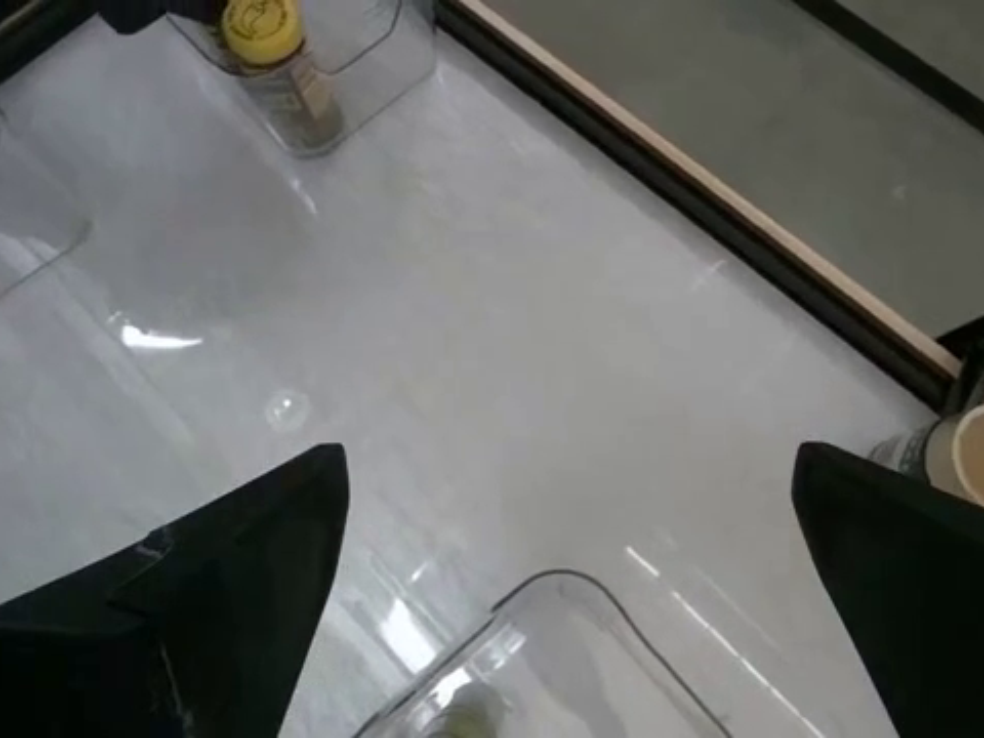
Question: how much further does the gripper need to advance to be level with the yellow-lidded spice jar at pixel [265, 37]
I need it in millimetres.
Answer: 359 mm

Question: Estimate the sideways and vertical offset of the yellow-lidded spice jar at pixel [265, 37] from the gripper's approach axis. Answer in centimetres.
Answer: 17.0 cm left; 10.3 cm up

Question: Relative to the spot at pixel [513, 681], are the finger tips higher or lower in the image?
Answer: higher

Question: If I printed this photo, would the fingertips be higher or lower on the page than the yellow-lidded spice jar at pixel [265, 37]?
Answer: lower

